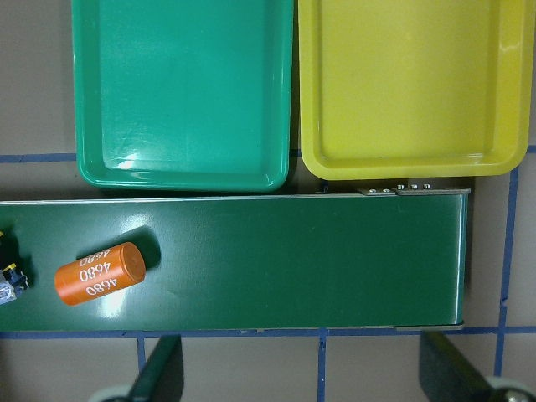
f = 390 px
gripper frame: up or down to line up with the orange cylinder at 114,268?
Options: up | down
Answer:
down
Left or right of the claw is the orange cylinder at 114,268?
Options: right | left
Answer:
left
